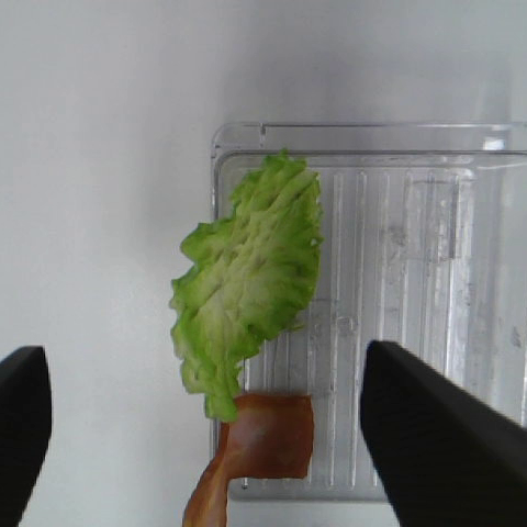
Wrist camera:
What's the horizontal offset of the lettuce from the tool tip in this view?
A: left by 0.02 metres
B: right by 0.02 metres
B
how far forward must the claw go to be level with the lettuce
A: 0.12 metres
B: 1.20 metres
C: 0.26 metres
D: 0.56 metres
A
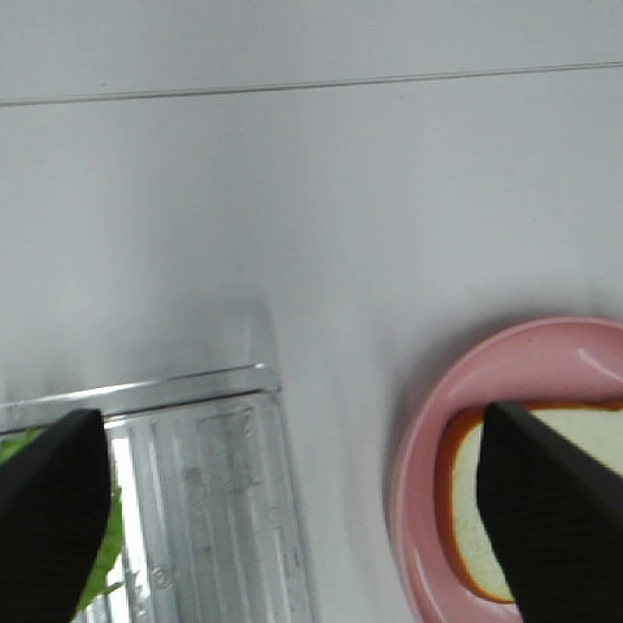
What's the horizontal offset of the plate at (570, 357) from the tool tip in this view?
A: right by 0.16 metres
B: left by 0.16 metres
A
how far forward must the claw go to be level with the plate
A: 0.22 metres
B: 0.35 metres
A
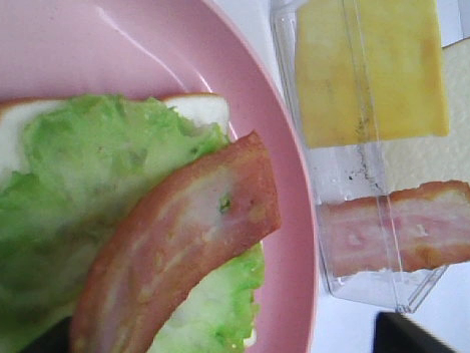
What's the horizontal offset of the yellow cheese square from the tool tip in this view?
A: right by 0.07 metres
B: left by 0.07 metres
A
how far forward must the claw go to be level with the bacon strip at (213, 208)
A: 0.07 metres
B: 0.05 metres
B
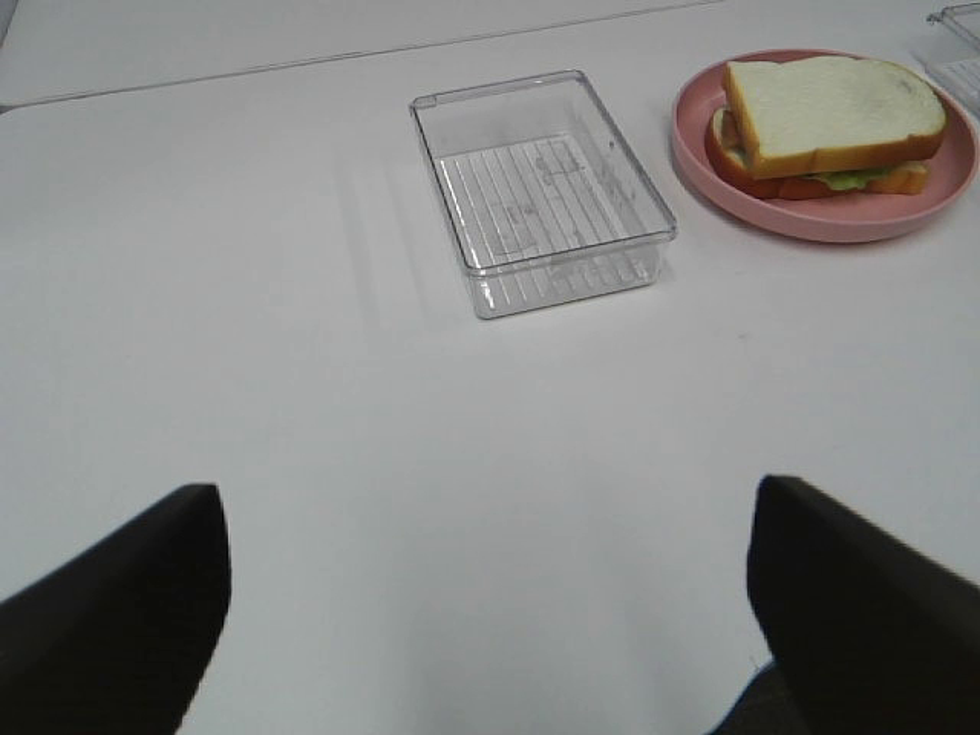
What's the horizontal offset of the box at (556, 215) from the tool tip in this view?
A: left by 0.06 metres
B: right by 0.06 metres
B
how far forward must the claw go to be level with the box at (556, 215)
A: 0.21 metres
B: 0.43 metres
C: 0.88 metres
B
